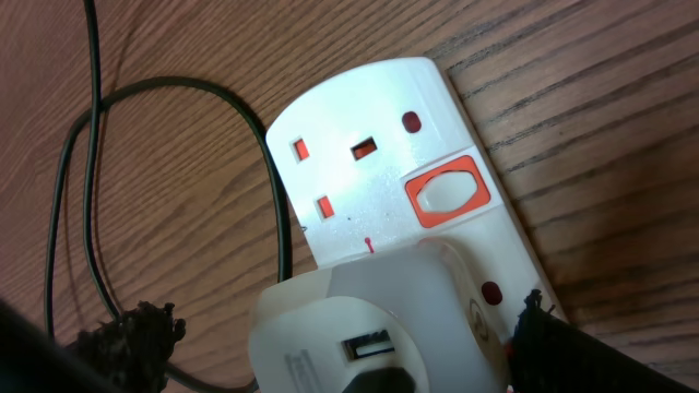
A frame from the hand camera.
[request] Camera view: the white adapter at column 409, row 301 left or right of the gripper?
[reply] For the white adapter at column 409, row 301, it's right.
